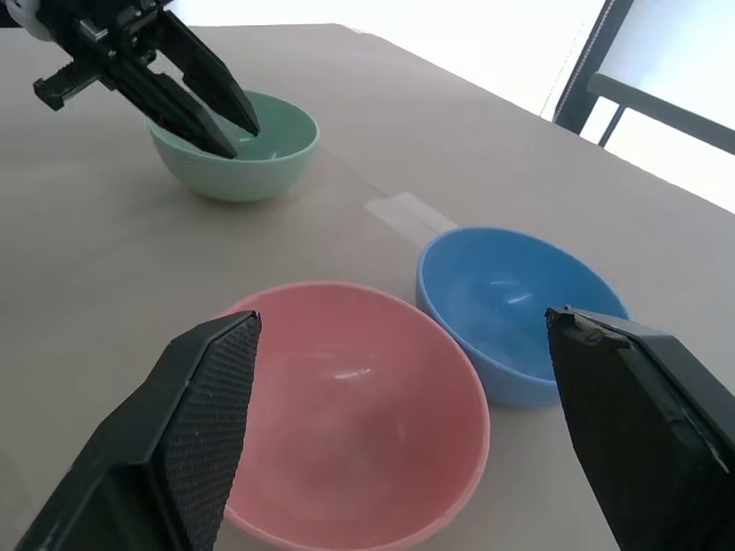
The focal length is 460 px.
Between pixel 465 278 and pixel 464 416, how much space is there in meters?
0.130

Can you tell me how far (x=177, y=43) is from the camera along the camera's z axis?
0.268m

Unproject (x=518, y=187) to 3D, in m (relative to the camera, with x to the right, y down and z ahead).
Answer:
(0.175, -0.098, 0.504)

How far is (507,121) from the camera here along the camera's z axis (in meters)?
0.679

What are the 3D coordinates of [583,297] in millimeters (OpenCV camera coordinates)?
(153, 16, 310)

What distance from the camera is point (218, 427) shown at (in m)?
0.076

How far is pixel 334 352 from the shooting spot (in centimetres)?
25.2

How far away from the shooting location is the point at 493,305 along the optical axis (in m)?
0.323

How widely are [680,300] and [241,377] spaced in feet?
1.431

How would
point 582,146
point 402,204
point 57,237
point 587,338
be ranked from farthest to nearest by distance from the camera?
point 582,146 → point 402,204 → point 57,237 → point 587,338

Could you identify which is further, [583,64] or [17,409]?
[583,64]

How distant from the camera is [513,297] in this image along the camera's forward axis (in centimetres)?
32.4

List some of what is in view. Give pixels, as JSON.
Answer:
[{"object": "green bowl", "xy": [238, 138]}]

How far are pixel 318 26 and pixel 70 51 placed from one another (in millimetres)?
674

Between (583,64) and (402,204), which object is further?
(583,64)

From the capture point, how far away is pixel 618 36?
0.823 meters

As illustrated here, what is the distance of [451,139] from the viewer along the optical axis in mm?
570

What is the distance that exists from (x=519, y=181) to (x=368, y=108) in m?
0.216
